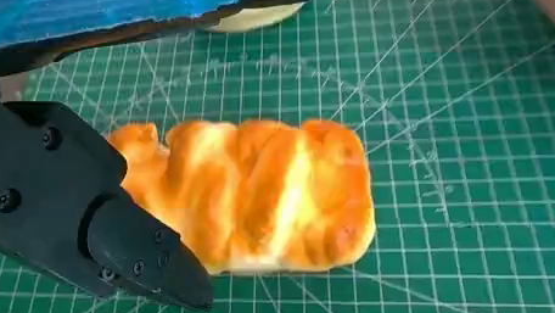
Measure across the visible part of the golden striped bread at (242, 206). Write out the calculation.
Actual size ≈ 5.5 cm
Edges: (240, 123), (244, 273)
Size in the image = √((244 − 240)² + (273 − 123)²) = 150 px
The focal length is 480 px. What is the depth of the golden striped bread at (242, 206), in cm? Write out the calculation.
Distance = focal length × actual size ÷ size in the image = 480 × 5.5 ÷ 150 = 17.6 cm
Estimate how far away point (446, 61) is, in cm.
22.9
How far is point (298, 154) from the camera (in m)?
0.169
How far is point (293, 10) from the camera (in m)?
0.257
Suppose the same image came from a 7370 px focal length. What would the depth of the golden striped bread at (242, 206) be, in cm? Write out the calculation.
Distance = focal length × actual size ÷ size in the image = 7370 × 5.5 ÷ 150 = 270.2 cm
